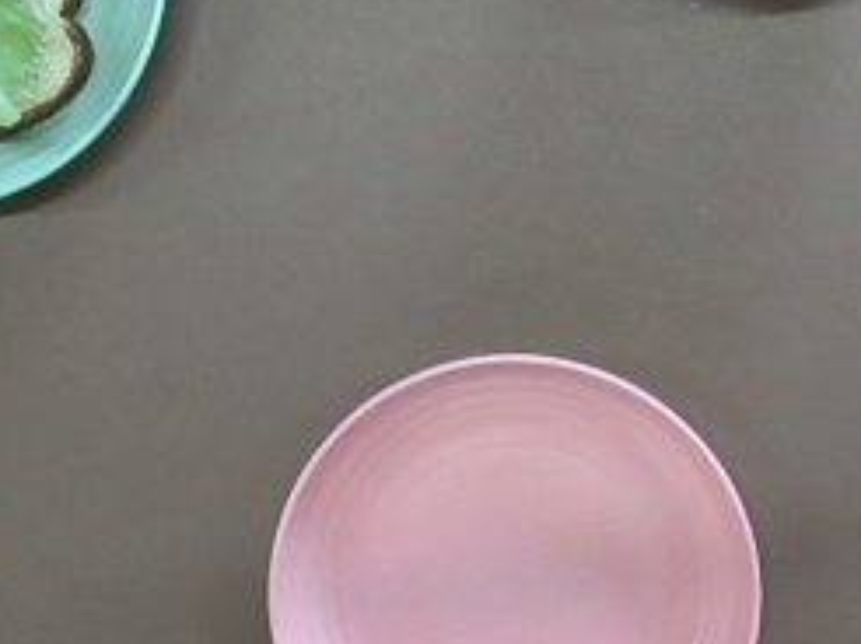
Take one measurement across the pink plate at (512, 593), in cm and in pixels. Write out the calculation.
Real size ≈ 19.6 cm
Opposite edges: (271, 596), (757, 596)
Size in pixels = 757 − 271 = 486 px
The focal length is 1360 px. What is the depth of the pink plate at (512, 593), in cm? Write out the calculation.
Distance from the camera = focal length × real size ÷ size in pixels = 1360 × 19.6 ÷ 486 = 54.8 cm
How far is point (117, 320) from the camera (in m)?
0.557
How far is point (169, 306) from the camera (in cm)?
55.7
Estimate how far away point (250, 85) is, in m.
0.549
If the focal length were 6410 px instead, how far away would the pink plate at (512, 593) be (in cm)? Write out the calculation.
Distance from the camera = focal length × real size ÷ size in pixels = 6410 × 19.6 ÷ 486 = 258.5 cm
